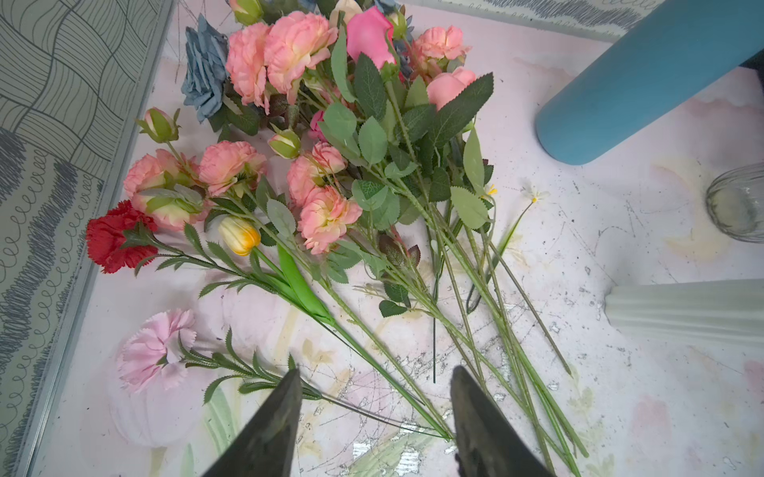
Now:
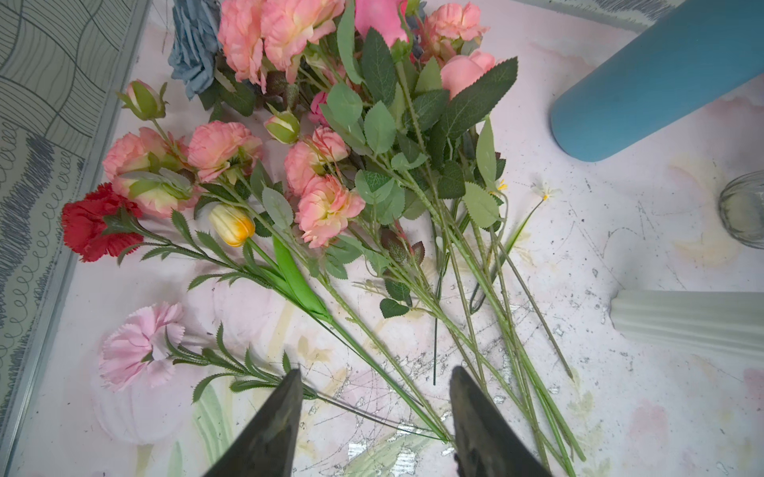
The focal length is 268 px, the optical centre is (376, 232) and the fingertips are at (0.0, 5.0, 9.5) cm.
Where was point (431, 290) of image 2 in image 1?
[428, 292]
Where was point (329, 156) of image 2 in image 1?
[328, 168]
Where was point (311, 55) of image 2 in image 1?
[309, 79]
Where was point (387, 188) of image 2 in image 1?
[381, 195]
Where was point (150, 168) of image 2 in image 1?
[166, 185]
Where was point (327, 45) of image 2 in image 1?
[323, 70]
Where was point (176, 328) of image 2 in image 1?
[188, 333]
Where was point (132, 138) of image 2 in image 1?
[150, 159]
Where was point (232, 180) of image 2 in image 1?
[240, 193]
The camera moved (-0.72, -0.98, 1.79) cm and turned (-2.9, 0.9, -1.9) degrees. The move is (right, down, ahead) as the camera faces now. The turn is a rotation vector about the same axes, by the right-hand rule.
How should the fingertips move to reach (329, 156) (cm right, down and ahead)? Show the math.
In image 1: (328, 168)
Lens distortion: small
Corrected for the turn = (328, 168) rotated by (2.9, -0.9, 1.9) degrees = (325, 152)
Disparity in x = 325 - 329 = -4 px, too small to triangulate
Estimated depth ≈ 25.8 cm
Right of the camera ≈ -4.5 cm
Down from the camera ≈ -6.9 cm
From the fingertips = (right, down, depth) - fingertips = (-4.5, -6.9, 25.8) - (0.0, 5.0, 9.5) = (-4.5, -11.9, 16.3) cm
Would the fingertips close on that exact spot? no
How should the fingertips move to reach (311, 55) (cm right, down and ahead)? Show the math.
In image 1: (309, 79)
Lens distortion: small
Corrected for the turn = (309, 79) rotated by (2.9, -0.9, 1.9) degrees = (308, 57)
Disparity in x = 308 - 311 = -3 px, too small to triangulate
Estimated depth ≈ 22.7 cm
Right of the camera ≈ -5.5 cm
Down from the camera ≈ -14.0 cm
From the fingertips = (right, down, depth) - fingertips = (-5.5, -14.0, 22.7) - (0.0, 5.0, 9.5) = (-5.5, -19.0, 13.2) cm
Would the fingertips close on that exact spot? no
